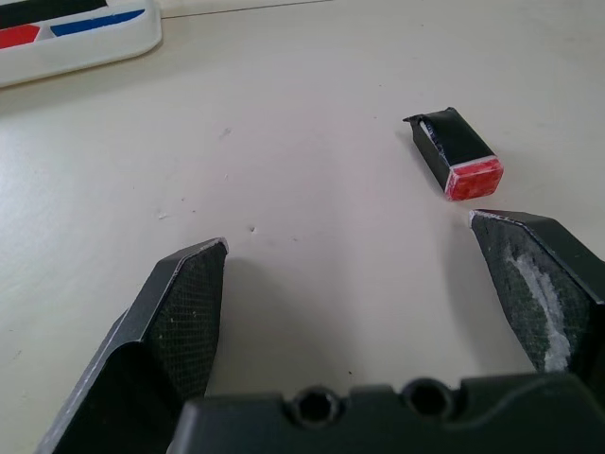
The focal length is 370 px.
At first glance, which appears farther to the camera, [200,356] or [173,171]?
[173,171]

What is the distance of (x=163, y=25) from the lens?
8.80 inches

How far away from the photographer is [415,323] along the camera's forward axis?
92 mm

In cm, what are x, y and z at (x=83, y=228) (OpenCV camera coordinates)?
(-7.1, 0.1, 12.3)

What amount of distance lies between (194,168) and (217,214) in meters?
0.03

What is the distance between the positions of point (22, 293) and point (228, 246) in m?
0.06

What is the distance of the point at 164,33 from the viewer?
0.710 ft

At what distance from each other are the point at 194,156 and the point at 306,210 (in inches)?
2.04

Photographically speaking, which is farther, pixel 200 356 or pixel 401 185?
pixel 401 185

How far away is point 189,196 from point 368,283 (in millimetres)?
68

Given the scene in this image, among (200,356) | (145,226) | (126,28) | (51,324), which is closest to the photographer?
(200,356)

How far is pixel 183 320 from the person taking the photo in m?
0.07

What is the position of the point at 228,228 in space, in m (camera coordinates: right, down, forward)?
(-0.022, 0.001, 0.118)

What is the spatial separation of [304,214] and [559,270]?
0.07 meters

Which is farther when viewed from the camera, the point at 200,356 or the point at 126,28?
the point at 126,28

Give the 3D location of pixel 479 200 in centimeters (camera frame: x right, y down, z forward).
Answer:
(5.7, -0.8, 11.5)

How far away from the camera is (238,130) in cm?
14.7

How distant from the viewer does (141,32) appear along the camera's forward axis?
196mm

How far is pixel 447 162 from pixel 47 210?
134 mm

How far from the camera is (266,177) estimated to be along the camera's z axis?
0.13m

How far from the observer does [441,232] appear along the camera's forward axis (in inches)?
4.30

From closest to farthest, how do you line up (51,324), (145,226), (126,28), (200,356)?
1. (200,356)
2. (51,324)
3. (145,226)
4. (126,28)

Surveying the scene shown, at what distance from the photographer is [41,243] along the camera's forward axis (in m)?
0.12
